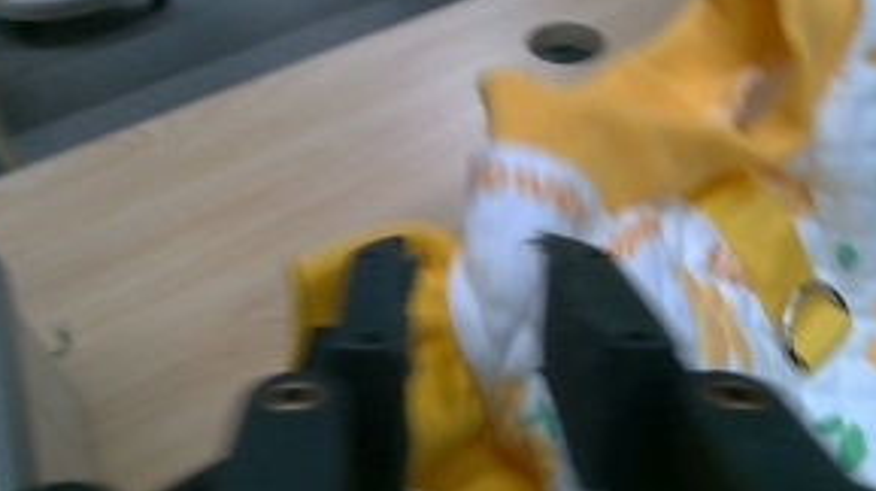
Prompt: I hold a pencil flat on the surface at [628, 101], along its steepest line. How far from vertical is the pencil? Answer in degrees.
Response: 70

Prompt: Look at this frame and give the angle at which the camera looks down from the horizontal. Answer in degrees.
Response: 48

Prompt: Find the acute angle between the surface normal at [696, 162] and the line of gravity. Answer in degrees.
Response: 69

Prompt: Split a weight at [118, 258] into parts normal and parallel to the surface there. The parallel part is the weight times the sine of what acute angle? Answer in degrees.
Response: 0

